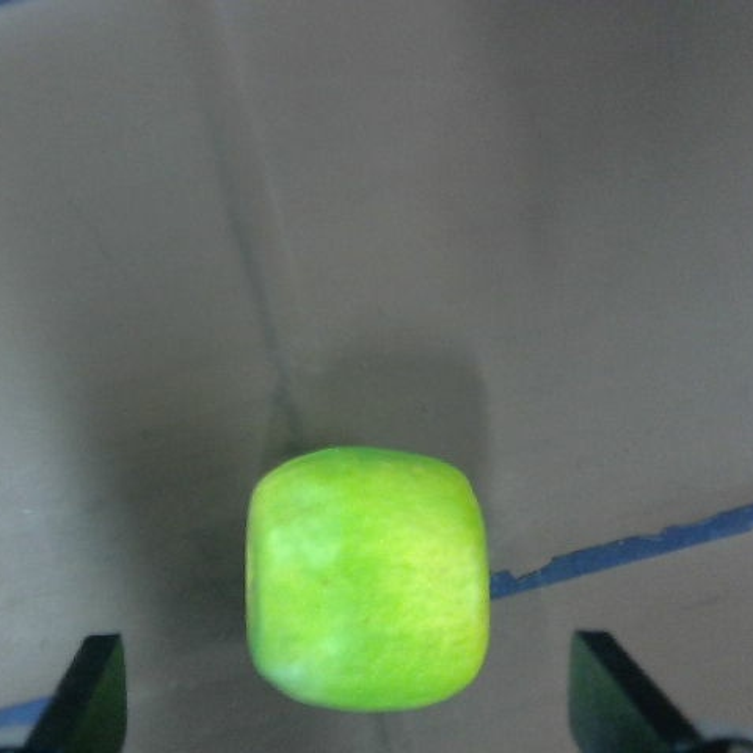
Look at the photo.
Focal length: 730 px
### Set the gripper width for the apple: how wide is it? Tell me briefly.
Around 0.069 meters, I'd say.

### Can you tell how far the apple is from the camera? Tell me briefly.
The apple sits about 0.199 meters away.

